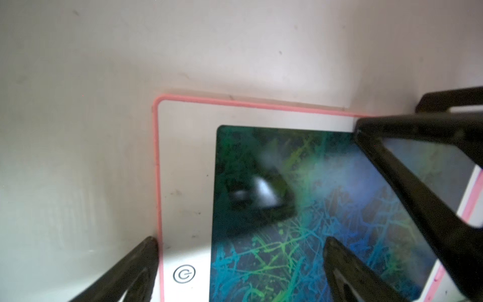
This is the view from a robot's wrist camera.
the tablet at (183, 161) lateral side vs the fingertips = Left.
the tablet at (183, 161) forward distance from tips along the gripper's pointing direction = 0.7cm.
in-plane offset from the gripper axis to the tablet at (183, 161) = Left by 2.7cm / up by 4.7cm.
